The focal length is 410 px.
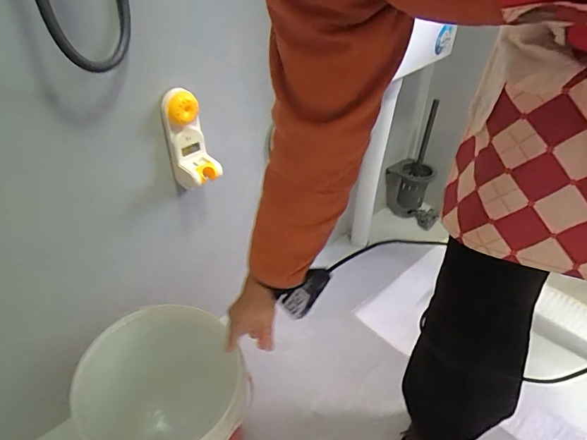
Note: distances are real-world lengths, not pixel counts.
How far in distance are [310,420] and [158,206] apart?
54.6 centimetres

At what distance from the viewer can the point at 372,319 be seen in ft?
3.682

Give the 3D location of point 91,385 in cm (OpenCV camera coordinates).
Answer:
(-33.0, 27.0, 64.1)

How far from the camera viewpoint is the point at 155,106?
64.0 centimetres

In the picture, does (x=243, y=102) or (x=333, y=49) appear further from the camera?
(x=243, y=102)

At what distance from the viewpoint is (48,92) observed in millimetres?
509

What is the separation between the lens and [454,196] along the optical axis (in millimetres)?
545

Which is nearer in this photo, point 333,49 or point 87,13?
point 333,49

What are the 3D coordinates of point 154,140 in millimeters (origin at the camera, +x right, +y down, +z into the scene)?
(-233, -133, 664)

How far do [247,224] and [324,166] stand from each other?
1.917ft

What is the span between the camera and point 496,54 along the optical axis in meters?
0.509

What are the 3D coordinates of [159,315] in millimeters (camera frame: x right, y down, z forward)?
(-248, 176, 735)

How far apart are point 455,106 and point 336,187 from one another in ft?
2.989

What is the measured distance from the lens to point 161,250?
2.462 ft

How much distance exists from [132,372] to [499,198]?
63.0cm

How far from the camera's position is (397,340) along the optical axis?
1.087 m

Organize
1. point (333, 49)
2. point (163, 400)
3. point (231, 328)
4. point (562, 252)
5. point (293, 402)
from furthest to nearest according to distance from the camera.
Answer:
point (293, 402), point (163, 400), point (231, 328), point (562, 252), point (333, 49)

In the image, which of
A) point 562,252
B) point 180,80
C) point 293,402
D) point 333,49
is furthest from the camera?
point 293,402

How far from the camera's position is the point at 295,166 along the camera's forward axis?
0.376m

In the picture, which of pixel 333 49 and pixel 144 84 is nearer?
pixel 333 49

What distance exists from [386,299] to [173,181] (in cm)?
68.9

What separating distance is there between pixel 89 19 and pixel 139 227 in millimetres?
328

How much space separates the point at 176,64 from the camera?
0.631 meters
